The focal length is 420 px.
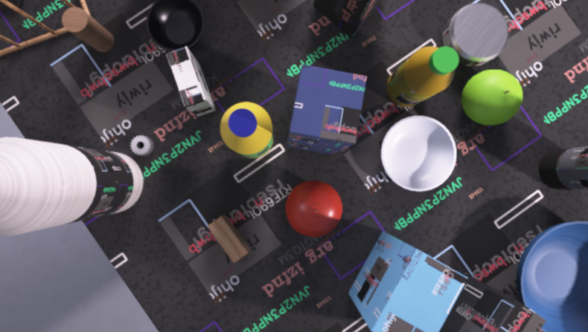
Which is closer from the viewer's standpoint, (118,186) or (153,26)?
(118,186)

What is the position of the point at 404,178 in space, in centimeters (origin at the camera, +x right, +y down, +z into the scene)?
(16.0, 1.8, 60.8)

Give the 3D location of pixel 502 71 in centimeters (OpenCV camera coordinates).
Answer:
(28.2, -12.8, 56.7)

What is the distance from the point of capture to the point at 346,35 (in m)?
0.620

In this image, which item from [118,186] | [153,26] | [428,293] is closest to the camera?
[428,293]

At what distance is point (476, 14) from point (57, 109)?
0.616 meters

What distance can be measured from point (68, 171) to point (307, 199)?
27.8cm

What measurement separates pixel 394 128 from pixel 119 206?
39.2 centimetres

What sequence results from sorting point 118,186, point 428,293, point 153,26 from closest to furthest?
point 428,293 < point 118,186 < point 153,26

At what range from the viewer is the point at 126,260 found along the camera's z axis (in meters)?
0.600

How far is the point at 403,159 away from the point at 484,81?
15.1 cm

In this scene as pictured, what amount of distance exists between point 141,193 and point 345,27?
38.0 centimetres

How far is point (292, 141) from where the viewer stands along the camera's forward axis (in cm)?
50.9

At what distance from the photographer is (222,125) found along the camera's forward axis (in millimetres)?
486

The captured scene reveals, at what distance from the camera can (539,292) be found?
0.616 metres

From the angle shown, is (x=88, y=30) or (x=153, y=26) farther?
(x=153, y=26)

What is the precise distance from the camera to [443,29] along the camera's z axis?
62.1 centimetres

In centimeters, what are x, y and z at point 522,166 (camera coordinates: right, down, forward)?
(34.1, 0.1, 62.4)

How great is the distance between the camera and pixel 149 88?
60.8cm

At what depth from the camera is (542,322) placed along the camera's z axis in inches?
17.94

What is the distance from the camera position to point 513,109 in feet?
1.843

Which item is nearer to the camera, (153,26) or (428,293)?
(428,293)

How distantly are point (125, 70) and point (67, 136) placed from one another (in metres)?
0.127
